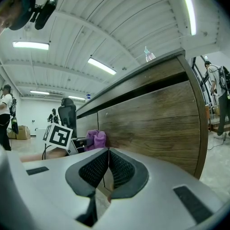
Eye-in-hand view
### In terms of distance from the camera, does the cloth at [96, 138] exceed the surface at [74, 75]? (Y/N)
N.

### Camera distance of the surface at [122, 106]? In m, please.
Approximately 0.237m.

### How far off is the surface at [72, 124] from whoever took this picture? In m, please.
It's roughly 1.146m from the lens.

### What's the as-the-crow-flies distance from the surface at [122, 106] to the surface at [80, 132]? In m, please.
Looks like 0.461m.

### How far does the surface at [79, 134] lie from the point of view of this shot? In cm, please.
It's roughly 53.4cm from the lens.

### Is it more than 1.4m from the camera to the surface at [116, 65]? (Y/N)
Y.

